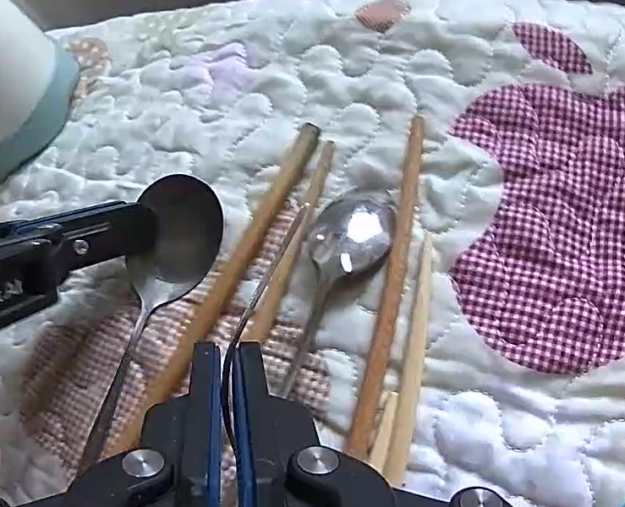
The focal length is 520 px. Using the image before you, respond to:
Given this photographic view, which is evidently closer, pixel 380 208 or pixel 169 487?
pixel 169 487

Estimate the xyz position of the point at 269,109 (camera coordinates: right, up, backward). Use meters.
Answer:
(-0.018, 0.063, -0.224)

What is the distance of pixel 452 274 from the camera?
172 millimetres

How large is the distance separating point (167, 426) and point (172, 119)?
0.589 ft

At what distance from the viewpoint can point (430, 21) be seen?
0.208 meters

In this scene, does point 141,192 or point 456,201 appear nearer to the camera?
point 456,201

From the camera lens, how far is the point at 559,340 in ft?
0.491

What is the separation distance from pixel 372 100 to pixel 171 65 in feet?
0.383

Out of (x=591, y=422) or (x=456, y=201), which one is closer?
(x=591, y=422)

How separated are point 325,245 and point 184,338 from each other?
0.062 meters

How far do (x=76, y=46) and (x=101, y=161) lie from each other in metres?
0.121

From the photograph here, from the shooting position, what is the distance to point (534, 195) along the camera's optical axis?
17.1 centimetres

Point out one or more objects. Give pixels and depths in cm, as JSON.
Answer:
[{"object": "thin metal fork", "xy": [250, 306], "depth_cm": 18.8}, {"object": "shiny metal spoon", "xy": [180, 231], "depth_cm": 20.3}]

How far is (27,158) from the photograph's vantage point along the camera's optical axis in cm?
26.7

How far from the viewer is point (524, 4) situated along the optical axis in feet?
0.659

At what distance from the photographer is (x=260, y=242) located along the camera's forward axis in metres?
0.197

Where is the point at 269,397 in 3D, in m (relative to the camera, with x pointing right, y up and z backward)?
(-0.008, -0.029, -0.101)

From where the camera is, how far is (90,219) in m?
0.172
